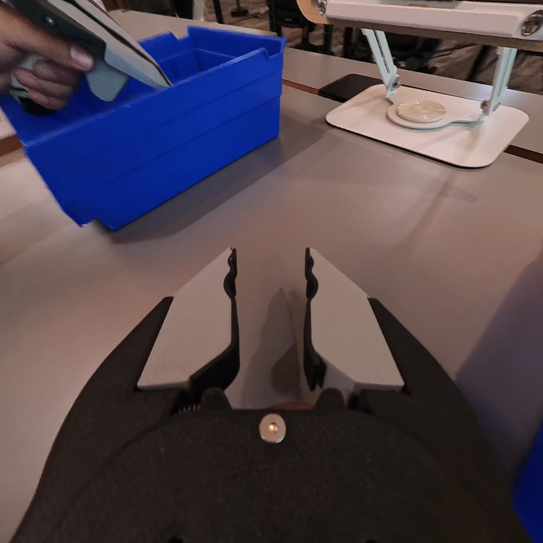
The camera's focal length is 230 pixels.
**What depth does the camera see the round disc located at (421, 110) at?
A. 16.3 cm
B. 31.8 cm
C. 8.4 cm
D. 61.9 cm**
B.

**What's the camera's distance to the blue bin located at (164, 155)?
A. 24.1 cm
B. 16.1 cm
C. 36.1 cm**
A.

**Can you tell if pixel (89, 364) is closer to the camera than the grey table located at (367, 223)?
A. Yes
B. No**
A.

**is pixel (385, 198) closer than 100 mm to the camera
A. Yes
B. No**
B.

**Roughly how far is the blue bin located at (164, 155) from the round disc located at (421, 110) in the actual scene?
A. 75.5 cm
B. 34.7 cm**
B.

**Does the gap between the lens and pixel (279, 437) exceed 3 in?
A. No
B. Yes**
A.

